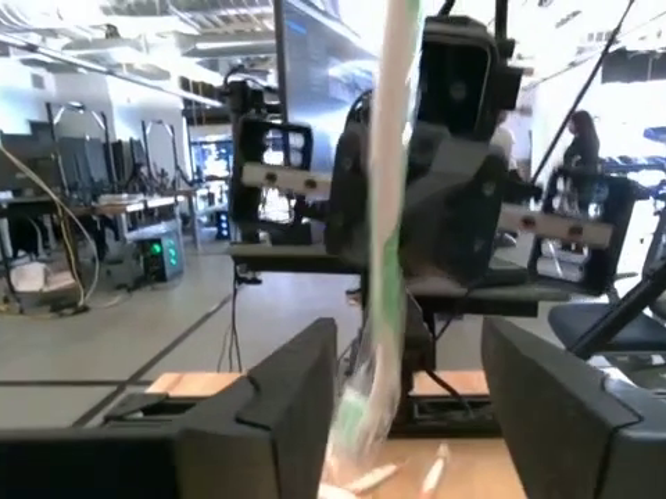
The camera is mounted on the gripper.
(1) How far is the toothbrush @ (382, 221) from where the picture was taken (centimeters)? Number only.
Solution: 12.5
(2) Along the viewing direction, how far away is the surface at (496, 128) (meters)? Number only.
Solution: 0.215
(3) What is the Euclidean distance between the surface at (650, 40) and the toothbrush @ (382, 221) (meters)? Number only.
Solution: 5.881
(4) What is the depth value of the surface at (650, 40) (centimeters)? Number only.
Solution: 446.4
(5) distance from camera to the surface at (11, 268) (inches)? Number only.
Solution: 163.3
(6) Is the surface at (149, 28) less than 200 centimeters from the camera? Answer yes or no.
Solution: No.
